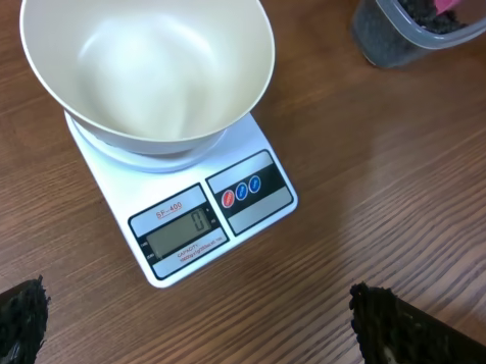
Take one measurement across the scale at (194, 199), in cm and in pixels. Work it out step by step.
Actual size ≈ 14.9 cm
Edges: (109, 204), (257, 126)
Size in pixels = sqrt((257 - 109)^2 + (204 - 126)^2) = 167 px
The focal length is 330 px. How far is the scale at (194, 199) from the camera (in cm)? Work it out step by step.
Distance from the camera = focal length * actual size / size in pixels = 330 * 14.9 / 167 = 29.4 cm
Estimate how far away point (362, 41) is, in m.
0.387
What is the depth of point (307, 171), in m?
0.334
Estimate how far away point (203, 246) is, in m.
0.272
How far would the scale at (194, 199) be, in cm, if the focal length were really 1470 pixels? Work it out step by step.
Distance from the camera = focal length * actual size / size in pixels = 1470 * 14.9 / 167 = 131.2 cm
